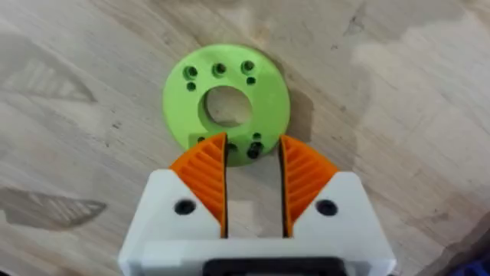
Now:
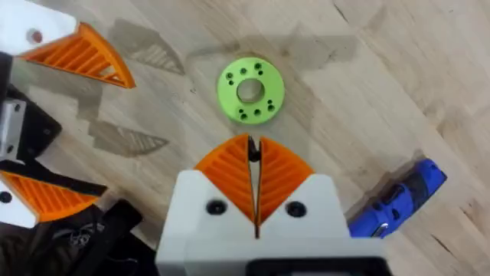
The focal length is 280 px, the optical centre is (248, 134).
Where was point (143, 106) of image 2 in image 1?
[52, 159]
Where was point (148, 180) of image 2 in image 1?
[98, 257]
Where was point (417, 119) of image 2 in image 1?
out of view
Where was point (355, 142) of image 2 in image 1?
[422, 172]
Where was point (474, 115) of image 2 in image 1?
out of view
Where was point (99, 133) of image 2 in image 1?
[8, 204]
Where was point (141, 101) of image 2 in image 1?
[46, 153]
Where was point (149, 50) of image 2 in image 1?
[27, 71]
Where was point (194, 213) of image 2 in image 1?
on the gripper
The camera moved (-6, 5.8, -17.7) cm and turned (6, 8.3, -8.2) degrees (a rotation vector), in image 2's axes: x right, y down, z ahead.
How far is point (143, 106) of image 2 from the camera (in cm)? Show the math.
In image 1: (52, 159)
Lens distortion: small
Corrected for the turn = (52, 159) rotated by (-6, -8.3, 8.2) degrees = (-22, 158)
Disparity in x = -22 − 143 = -165 px
Pixels from centre = -22 − 248 = -270 px
Depth = (focal length × move right − pixels from centre × move ahead) ÷ disparity = (280 × (-6) − (-270) × (-17.7)) ÷ (-165) = (-1680 − 4779) ÷ (-165) = -6459 ÷ (-165) = 39.1 cm
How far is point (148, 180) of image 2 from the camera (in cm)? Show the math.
In image 1: (98, 257)
Lens distortion: small
Corrected for the turn = (98, 257) rotated by (-6, -8.3, 8.2) degrees = (9, 279)
Disparity in x = 9 − 148 = -139 px
Pixels from centre = 9 − 248 = -239 px
Depth = (focal length × move right − pixels from centre × move ahead) ÷ disparity = (280 × (-6) − (-239) × (-17.7)) ÷ (-139) = (-1680 − 4230.3) ÷ (-139) = -5910.3 ÷ (-139) = 42.5 cm
